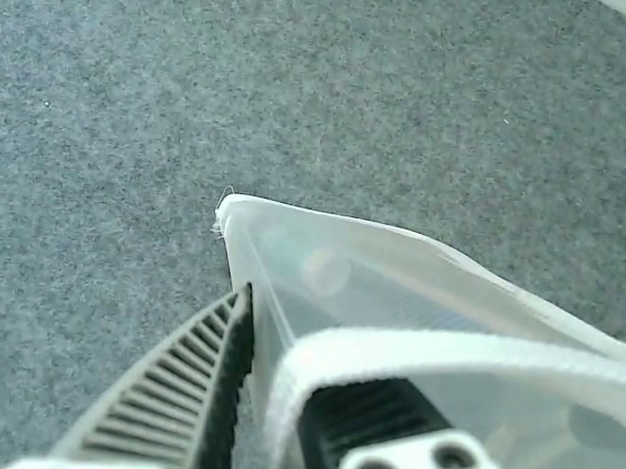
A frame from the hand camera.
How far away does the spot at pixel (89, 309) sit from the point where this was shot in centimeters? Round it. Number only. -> 26
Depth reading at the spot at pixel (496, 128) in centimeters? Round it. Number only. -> 31
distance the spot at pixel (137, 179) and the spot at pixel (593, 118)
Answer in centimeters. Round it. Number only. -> 28
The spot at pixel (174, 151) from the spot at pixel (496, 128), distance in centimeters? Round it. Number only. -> 19
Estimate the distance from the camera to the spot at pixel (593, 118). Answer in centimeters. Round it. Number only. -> 32
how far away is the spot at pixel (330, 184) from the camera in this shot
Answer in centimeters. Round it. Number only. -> 29
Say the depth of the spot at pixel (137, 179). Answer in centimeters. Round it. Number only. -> 28
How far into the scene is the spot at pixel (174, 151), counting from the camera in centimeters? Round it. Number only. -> 29
